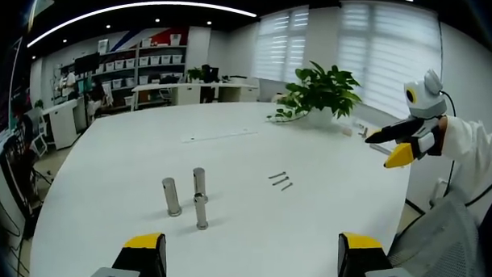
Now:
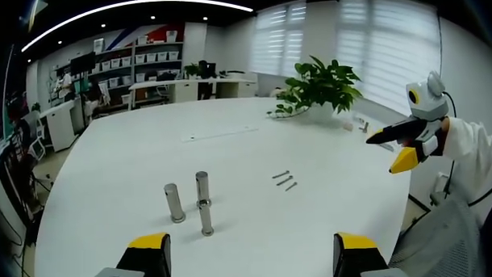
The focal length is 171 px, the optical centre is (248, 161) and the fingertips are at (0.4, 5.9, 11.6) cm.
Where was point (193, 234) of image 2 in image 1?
[189, 227]
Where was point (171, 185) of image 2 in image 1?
[169, 179]
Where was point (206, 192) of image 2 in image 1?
[203, 187]
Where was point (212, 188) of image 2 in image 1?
[209, 186]
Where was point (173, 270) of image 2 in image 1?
[168, 269]
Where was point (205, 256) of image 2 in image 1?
[199, 249]
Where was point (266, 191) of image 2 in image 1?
[263, 191]
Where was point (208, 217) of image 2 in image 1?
[203, 211]
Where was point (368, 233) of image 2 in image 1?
[370, 233]
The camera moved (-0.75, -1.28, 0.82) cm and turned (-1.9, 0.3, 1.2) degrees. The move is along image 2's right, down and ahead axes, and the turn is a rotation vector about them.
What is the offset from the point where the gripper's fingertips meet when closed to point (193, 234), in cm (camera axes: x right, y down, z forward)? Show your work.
Match in image 1: (189, 227)
Lens distortion: small
Corrected for the turn = (189, 227) rotated by (1.9, -0.3, -1.2) degrees = (190, 222)
Shift in y = 222 - 234 = -12 px
Pixels from centre = 222 - 161 = 61 px
Depth = (focal length * move down - pixels from centre * move ahead) / shift = (171 * (-1.28) - 61 * 0.82) / (-12) = (-218.88 - 50.02) / (-12) = -268.9 / (-12) = 22.4 cm
Right of the camera ≈ -8.0 cm
Down from the camera ≈ 10.6 cm
From the fingertips = (right, down, depth) - fingertips = (-8.0, 10.6, 22.4) - (0.4, 5.9, 11.6) = (-8.4, 4.7, 10.8) cm
Between the fingers? no
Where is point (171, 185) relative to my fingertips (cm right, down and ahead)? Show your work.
Match in image 1: (169, 179)
Lens distortion: small
Corrected for the turn = (169, 179) rotated by (1.9, -0.3, -1.2) degrees = (168, 175)
Shift in y = 175 - 185 = -10 px
Pixels from centre = 175 - 161 = 14 px
Depth = (focal length * move down - pixels from centre * move ahead) / shift = (171 * (-1.28) - 14 * 0.82) / (-10) = (-218.88 - 11.48) / (-10) = -230.36 / (-10) = 23.0 cm
Right of the camera ≈ -11.3 cm
Down from the camera ≈ 3.5 cm
From the fingertips = (right, down, depth) - fingertips = (-11.3, 3.5, 23.0) - (0.4, 5.9, 11.6) = (-11.7, -2.4, 11.4) cm
Between the fingers? no
